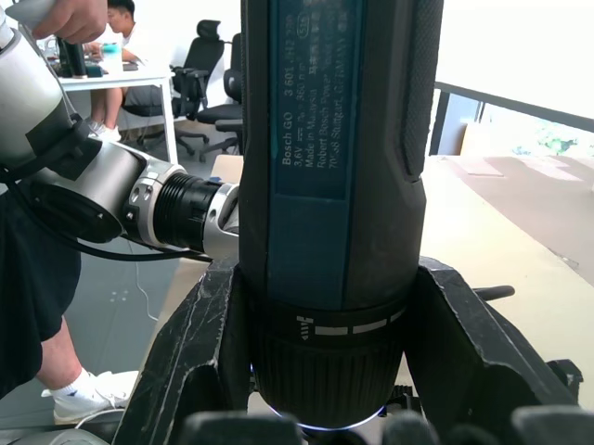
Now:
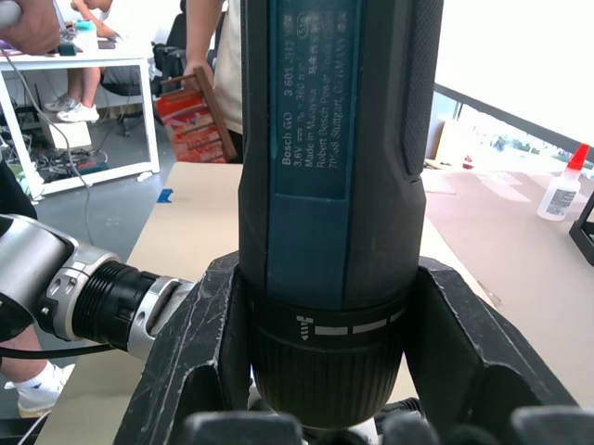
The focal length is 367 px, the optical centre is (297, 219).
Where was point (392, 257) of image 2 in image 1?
on the gripper
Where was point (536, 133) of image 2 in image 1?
[575, 123]
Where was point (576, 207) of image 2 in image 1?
out of view
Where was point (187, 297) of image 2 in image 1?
on the gripper
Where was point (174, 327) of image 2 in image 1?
on the gripper
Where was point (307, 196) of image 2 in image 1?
moved
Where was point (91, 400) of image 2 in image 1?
hidden
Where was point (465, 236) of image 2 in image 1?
[522, 211]
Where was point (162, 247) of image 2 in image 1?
hidden
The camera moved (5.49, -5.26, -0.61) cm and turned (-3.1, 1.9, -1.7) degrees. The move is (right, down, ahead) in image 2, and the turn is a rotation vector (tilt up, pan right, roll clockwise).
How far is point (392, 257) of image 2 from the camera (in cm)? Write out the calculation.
Match in image 1: it moves with the camera, so can't triangulate
Estimated depth ≈ 6.8 cm
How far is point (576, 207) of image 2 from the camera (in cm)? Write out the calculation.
Match in image 1: out of view, so can't triangulate
Estimated depth ≈ 57.6 cm
